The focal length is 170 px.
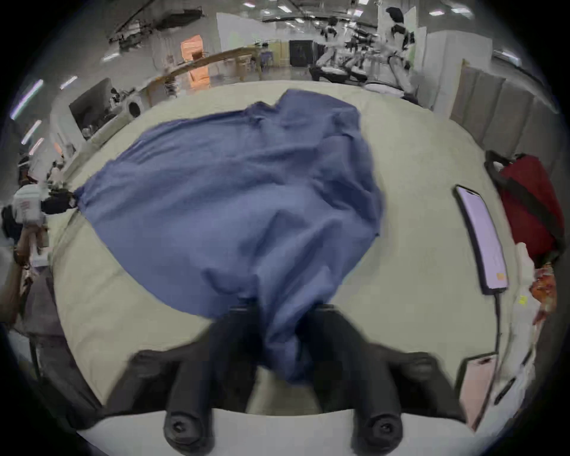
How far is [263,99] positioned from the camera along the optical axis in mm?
357

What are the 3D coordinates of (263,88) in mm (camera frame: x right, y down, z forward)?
(-79, -503, 467)

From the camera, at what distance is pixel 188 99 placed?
1.935ft

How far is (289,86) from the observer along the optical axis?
45.3 centimetres

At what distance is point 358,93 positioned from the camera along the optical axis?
404 mm

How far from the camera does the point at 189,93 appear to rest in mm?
738

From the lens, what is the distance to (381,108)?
0.31 m

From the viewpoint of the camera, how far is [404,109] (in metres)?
0.34

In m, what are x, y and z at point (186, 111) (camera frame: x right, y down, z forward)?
(-0.327, -0.385, 0.406)

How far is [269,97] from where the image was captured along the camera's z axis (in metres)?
0.36

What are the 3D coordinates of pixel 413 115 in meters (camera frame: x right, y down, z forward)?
(0.365, -0.322, 0.315)

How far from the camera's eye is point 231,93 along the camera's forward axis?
1.533 ft
